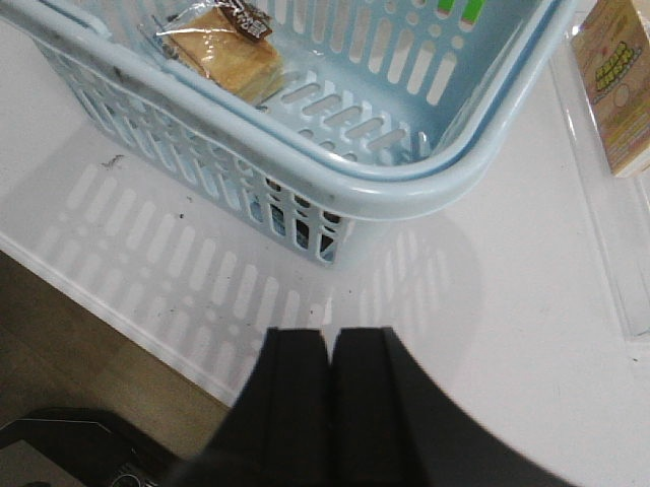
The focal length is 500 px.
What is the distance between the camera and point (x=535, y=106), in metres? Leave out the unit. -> 0.465
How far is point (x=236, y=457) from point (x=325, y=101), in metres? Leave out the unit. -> 0.396
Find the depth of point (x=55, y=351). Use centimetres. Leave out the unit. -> 107.9
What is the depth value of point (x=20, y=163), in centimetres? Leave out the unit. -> 39.7
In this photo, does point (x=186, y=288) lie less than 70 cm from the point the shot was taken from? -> yes
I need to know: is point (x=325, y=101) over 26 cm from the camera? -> yes
